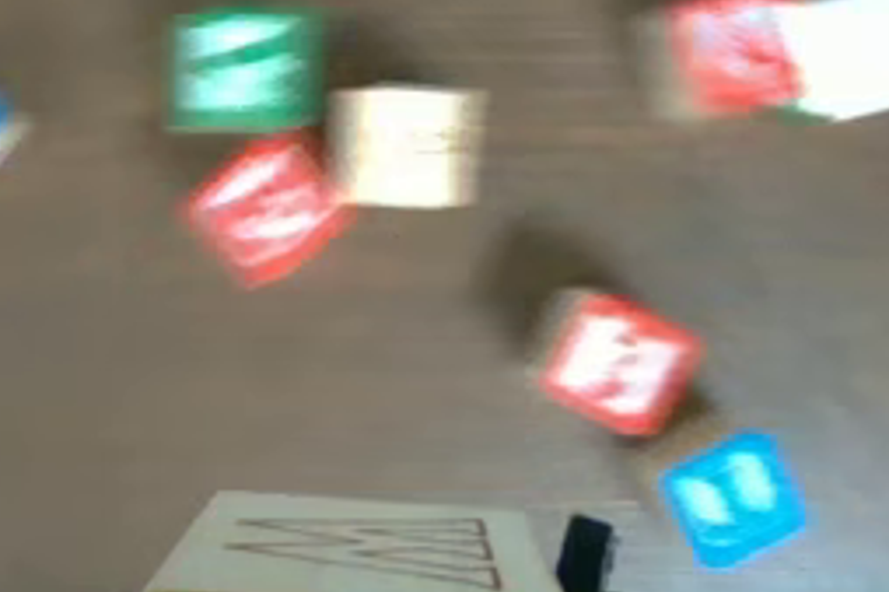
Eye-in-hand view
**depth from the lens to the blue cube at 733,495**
Around 30.8 cm

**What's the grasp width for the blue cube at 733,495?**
Around 3.2 cm

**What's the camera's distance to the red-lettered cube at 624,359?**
Around 30.9 cm

